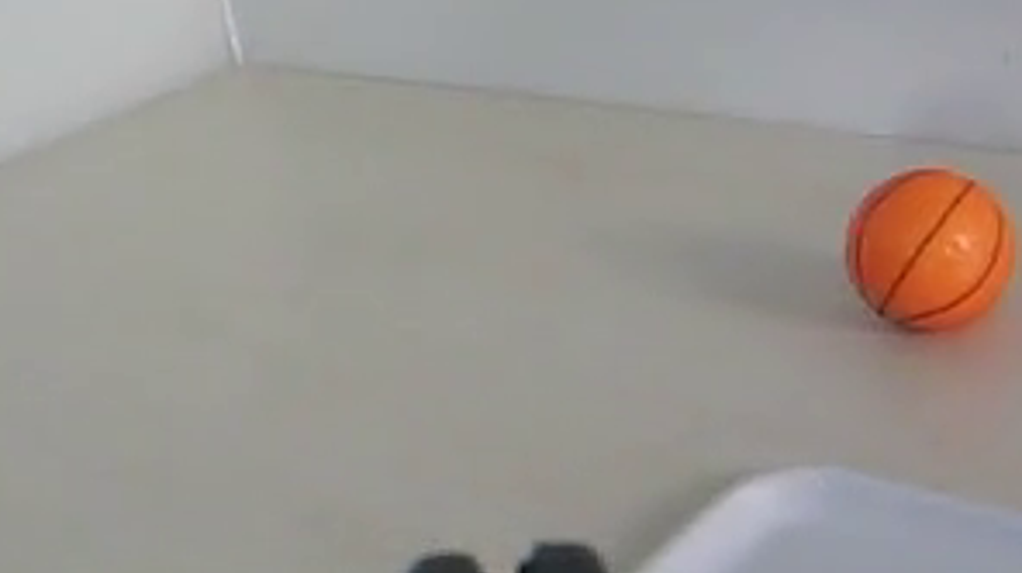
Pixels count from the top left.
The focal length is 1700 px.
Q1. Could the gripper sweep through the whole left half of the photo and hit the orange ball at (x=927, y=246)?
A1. no

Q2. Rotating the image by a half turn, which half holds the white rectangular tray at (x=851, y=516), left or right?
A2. left

